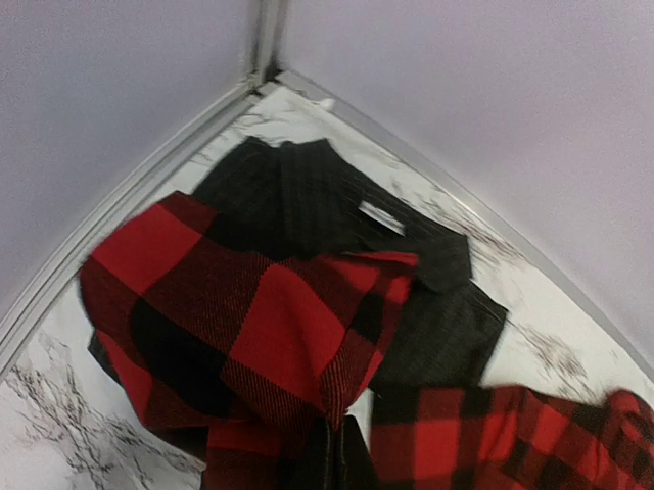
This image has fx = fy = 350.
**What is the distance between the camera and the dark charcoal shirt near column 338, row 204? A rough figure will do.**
24 cm

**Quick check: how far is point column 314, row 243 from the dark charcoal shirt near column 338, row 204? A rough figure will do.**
4 cm

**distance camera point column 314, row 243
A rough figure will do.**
22 cm

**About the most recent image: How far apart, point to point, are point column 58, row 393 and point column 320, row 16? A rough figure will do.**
39 cm

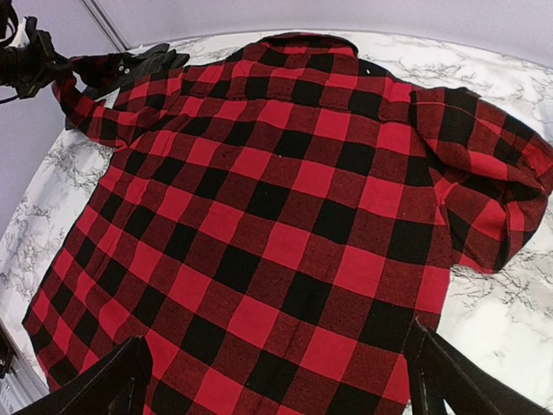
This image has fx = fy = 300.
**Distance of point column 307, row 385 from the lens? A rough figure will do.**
22 cm

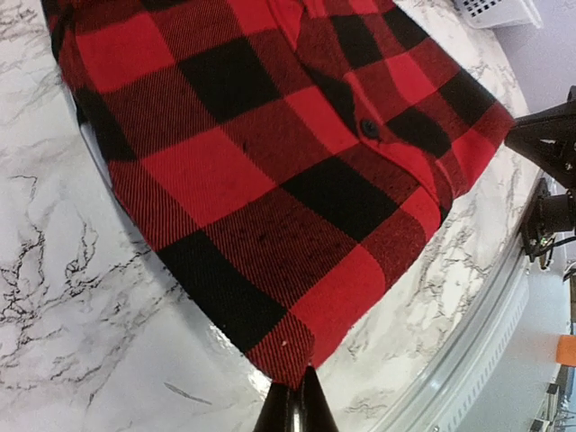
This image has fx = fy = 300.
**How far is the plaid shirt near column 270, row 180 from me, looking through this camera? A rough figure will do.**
14 cm

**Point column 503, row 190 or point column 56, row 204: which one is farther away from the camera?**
point column 503, row 190

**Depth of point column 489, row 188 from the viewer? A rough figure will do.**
30 cm

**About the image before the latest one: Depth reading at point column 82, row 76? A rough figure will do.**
52 cm

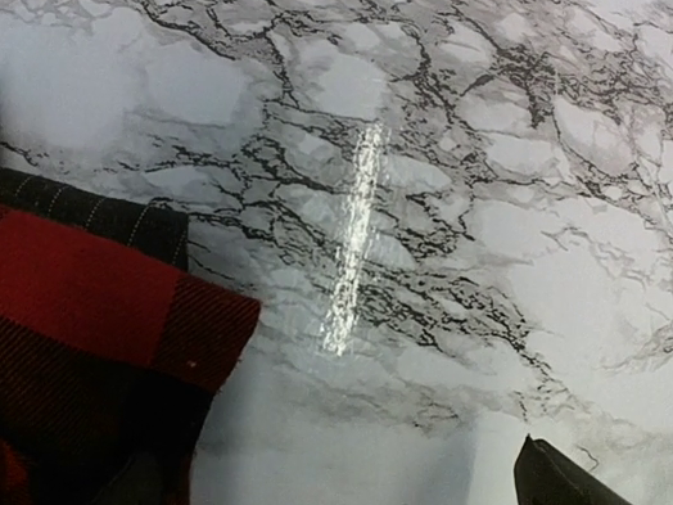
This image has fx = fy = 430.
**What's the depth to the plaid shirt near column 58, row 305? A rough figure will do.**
7 cm

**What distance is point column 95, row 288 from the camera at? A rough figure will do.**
7 cm

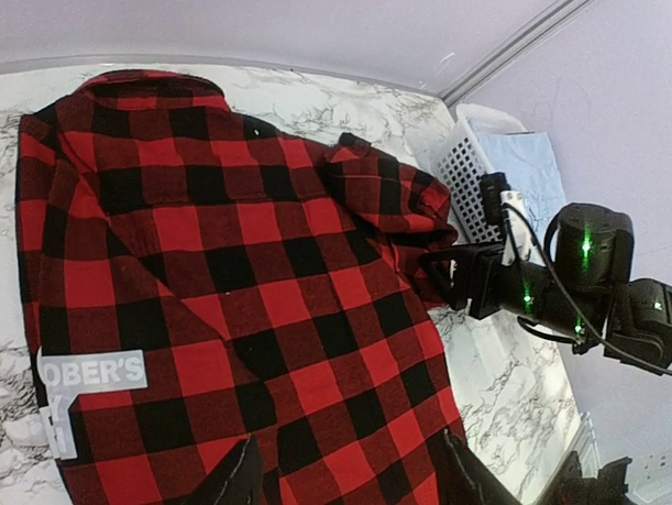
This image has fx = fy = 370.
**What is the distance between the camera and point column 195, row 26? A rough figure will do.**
36 cm

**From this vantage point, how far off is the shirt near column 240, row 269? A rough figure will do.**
31 cm

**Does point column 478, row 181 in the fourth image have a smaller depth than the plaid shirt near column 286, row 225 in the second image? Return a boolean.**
true

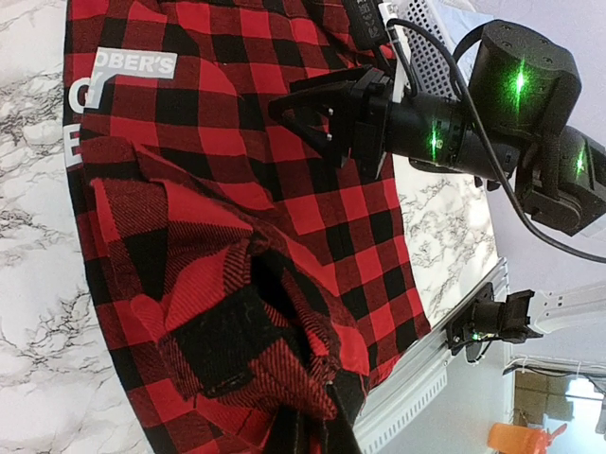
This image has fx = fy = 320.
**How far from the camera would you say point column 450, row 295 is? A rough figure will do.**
50 cm

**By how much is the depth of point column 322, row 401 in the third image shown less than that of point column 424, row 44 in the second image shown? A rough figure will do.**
31 cm

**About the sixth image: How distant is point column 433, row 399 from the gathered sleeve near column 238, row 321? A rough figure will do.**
53 cm

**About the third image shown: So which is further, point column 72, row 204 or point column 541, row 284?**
point column 541, row 284

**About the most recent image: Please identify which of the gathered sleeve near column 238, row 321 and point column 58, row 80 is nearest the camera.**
the gathered sleeve near column 238, row 321

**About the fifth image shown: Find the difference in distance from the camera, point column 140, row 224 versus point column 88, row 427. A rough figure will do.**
8 cm

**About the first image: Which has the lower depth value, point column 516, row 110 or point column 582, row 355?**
point column 516, row 110

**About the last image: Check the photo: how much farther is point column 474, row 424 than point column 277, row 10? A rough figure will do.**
23 cm

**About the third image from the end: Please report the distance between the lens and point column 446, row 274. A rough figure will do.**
12 cm

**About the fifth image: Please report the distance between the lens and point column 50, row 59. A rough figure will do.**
28 cm

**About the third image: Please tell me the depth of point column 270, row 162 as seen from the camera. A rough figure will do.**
14 cm

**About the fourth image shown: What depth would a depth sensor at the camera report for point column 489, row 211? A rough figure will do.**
12 cm

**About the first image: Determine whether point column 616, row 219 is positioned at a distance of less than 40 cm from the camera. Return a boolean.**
true

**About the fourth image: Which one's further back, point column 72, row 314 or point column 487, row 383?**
point column 487, row 383

